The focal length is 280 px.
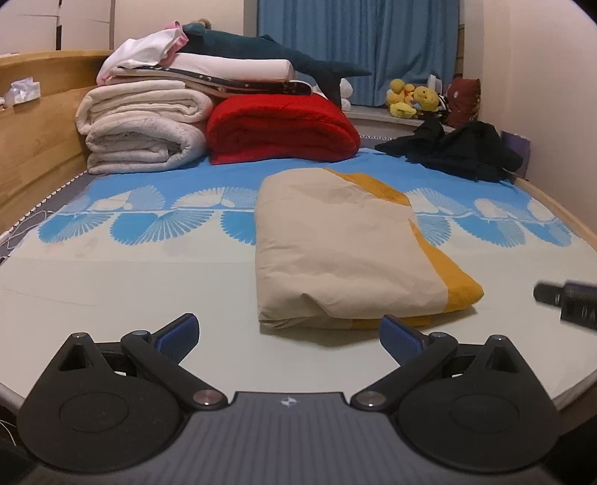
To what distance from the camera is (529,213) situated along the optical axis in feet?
2.500

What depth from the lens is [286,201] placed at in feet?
1.650

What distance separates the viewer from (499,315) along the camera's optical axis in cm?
38.4

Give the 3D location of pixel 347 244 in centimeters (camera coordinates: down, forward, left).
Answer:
(-1.0, 41.5, -8.0)

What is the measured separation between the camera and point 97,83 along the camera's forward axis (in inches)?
34.55

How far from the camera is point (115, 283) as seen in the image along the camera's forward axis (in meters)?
0.450

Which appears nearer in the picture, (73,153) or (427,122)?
(73,153)

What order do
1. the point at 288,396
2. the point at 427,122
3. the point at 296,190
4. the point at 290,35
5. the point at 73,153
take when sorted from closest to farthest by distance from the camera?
the point at 288,396, the point at 296,190, the point at 73,153, the point at 427,122, the point at 290,35

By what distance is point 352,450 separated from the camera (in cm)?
4.3

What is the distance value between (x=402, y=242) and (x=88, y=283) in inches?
24.21

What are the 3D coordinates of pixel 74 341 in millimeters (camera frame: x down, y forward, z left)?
(32, 71, 79)

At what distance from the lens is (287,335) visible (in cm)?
37.9

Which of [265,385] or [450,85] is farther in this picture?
[450,85]

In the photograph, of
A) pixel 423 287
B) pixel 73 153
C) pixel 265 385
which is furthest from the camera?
pixel 73 153

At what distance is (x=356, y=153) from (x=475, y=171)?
0.550m

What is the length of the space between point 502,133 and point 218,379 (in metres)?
1.913

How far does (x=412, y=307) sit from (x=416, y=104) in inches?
65.30

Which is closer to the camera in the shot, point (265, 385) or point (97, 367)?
point (97, 367)

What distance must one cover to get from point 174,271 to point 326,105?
0.918 metres

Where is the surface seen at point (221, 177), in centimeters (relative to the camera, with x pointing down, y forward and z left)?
(-25.6, 91.7, 25.7)

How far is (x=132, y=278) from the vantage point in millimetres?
466

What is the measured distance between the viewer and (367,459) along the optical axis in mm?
41

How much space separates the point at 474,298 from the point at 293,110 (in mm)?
869
